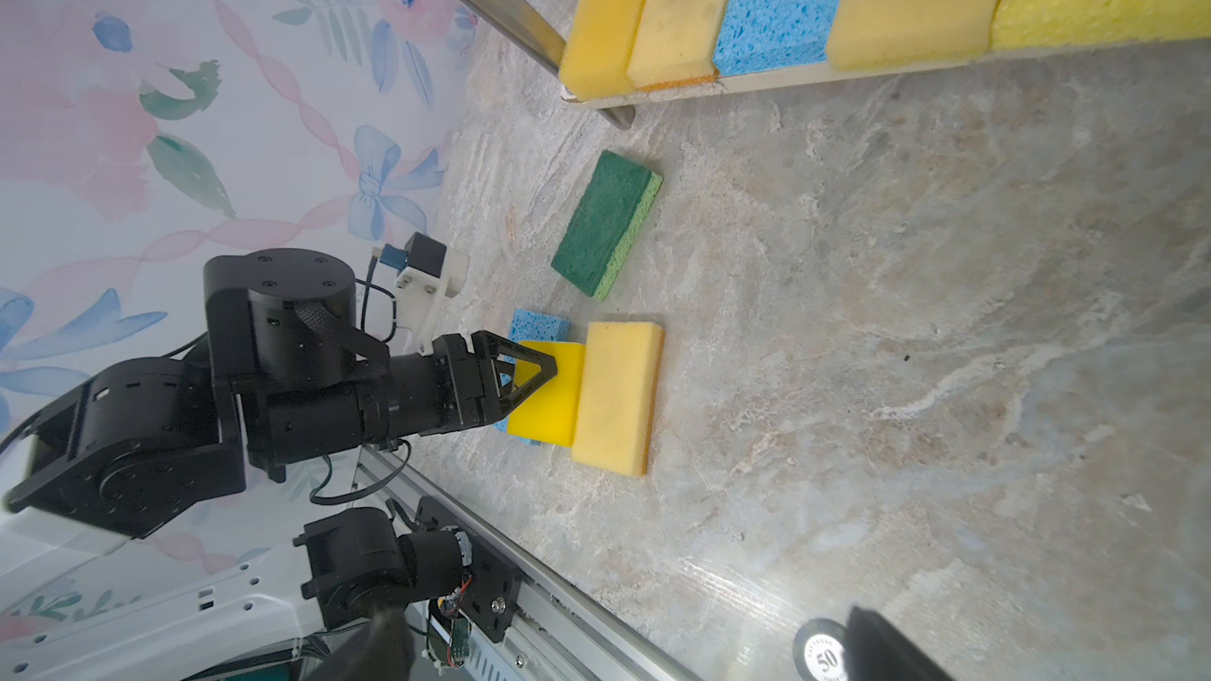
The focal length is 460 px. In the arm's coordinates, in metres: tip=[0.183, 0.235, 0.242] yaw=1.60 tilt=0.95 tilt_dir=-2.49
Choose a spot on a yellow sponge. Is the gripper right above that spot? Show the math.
Yellow sponge: at (622, 356)
Where the gripper would land: (873, 546)
Error right in the image ~ -0.167 m
Error up in the image ~ 0.134 m
Image right, in the arm's axes = (cos(yaw), sin(yaw)) = (cos(1.60), sin(1.60)) = (-0.029, 1.000)
Image up, in the arm's axes = (-sin(yaw), cos(yaw)) = (-1.000, -0.029)
Move = error right * image right + error up * image up = -0.167 * (-0.029, 1.000) + 0.134 * (-1.000, -0.029) = (-0.129, -0.171) m
New position = tip + move = (0.183, 0.235) + (-0.129, -0.171) = (0.054, 0.064) m
Length of the move = sqrt((-0.129)**2 + (-0.171)**2) = 0.214 m
Lined up (within 0.02 m)? 0.214 >= 0.02, so no
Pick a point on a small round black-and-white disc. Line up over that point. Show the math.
Small round black-and-white disc: at (820, 640)
Where the gripper would land: (873, 546)
Error right in the image ~ -0.036 m
Error up in the image ~ -0.051 m
Image right, in the arm's axes = (cos(yaw), sin(yaw)) = (cos(1.60), sin(1.60)) = (-0.029, 1.000)
Image up, in the arm's axes = (-sin(yaw), cos(yaw)) = (-1.000, -0.029)
Move = error right * image right + error up * image up = -0.036 * (-0.029, 1.000) + (-0.051) * (-1.000, -0.029) = (0.052, -0.035) m
New position = tip + move = (0.183, 0.235) + (0.052, -0.035) = (0.235, 0.200) m
Length of the move = sqrt(0.052**2 + (-0.035)**2) = 0.063 m
Already lined up (within 0.02 m)? 0.063 >= 0.02, so no
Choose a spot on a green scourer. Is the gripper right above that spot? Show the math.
Green scourer: at (608, 218)
Where the gripper would land: (873, 546)
Error right in the image ~ -0.179 m
Error up in the image ~ 0.257 m
Image right, in the arm's axes = (cos(yaw), sin(yaw)) = (cos(1.60), sin(1.60)) = (-0.029, 1.000)
Image up, in the arm's axes = (-sin(yaw), cos(yaw)) = (-1.000, -0.029)
Move = error right * image right + error up * image up = -0.179 * (-0.029, 1.000) + 0.257 * (-1.000, -0.029) = (-0.252, -0.186) m
New position = tip + move = (0.183, 0.235) + (-0.252, -0.186) = (-0.069, 0.049) m
Length of the move = sqrt((-0.252)**2 + (-0.186)**2) = 0.313 m
Lined up (within 0.02 m)? 0.313 >= 0.02, so no
